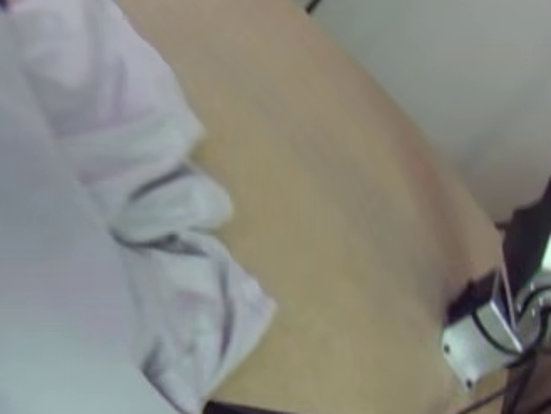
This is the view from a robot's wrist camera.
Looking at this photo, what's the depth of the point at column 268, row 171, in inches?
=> 17.7 inches
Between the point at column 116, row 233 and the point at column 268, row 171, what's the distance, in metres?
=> 0.170 metres
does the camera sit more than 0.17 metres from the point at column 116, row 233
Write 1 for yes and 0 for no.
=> 1
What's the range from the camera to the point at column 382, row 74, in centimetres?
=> 189.5 centimetres
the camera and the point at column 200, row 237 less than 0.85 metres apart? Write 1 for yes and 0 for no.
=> 1
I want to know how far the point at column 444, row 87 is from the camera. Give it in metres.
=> 1.850 metres
